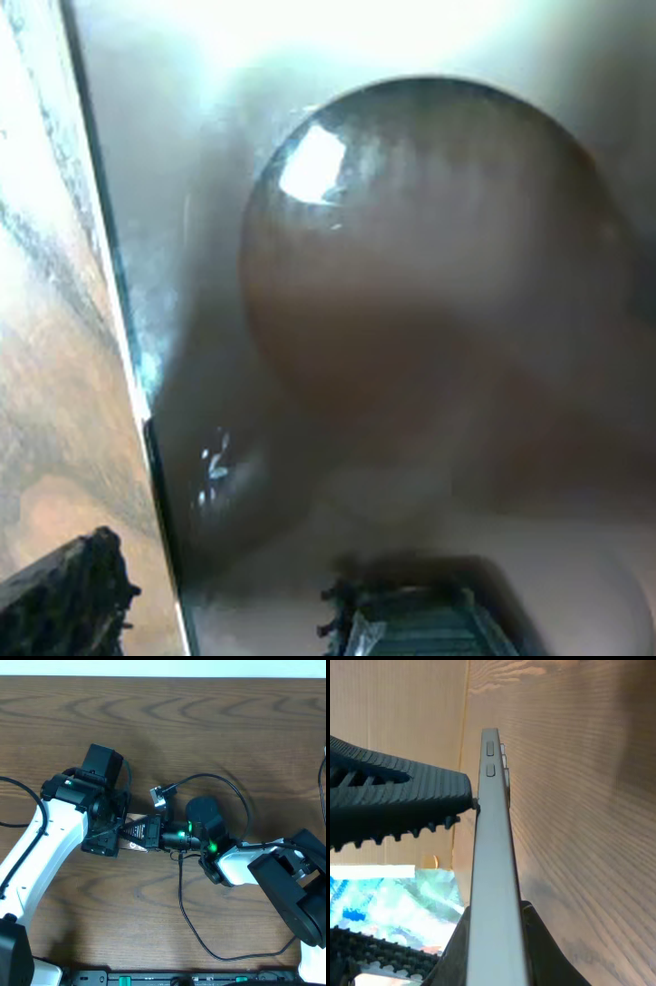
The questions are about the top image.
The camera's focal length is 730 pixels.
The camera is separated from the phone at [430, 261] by 182 mm.
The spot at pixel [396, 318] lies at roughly 189 mm from the camera.
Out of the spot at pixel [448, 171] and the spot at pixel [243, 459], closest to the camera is the spot at pixel [448, 171].
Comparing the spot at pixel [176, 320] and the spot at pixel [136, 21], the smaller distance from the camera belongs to the spot at pixel [136, 21].
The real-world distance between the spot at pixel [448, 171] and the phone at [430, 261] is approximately 23 mm.
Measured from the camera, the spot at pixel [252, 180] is 172 mm away.
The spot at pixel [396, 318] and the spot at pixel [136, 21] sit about 88 mm from each other.
